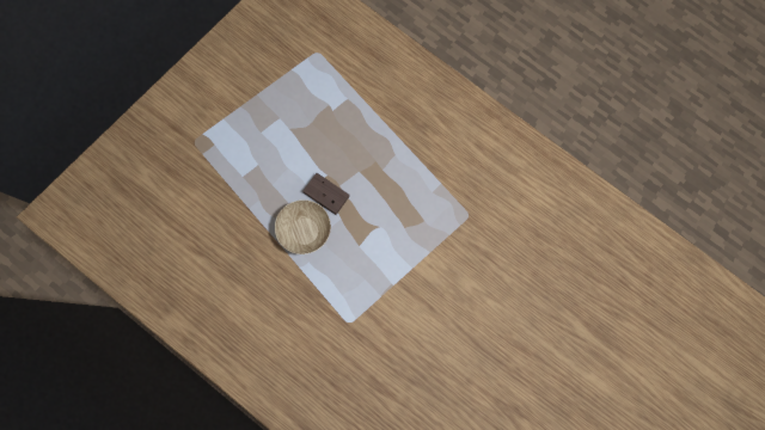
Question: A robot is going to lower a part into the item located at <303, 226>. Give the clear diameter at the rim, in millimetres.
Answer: 89

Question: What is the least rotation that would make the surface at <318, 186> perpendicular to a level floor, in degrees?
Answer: 89

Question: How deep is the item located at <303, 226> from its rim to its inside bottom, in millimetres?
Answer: 38

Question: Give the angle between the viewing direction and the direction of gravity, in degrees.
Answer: 14

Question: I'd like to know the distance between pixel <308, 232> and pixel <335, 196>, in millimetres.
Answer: 76

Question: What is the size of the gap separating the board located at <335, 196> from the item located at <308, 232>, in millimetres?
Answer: 18

